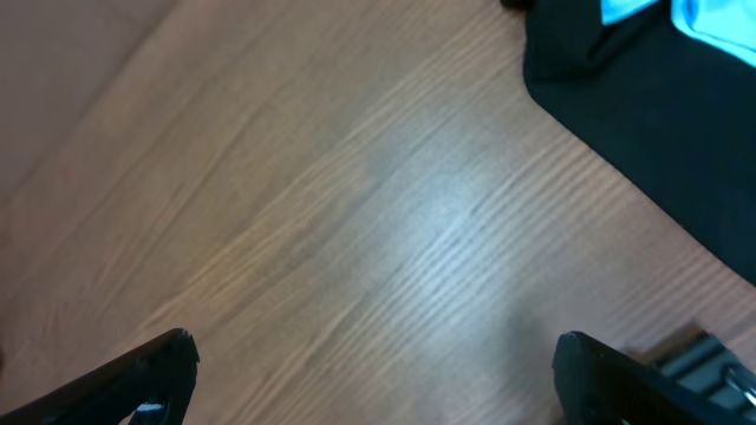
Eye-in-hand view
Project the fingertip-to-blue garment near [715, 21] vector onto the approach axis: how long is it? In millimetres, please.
292 mm
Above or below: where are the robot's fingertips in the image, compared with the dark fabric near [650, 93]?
below
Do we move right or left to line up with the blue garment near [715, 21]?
right
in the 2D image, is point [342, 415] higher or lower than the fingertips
lower
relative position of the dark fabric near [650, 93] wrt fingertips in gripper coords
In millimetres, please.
right 247 mm, up 25 mm and forward 286 mm
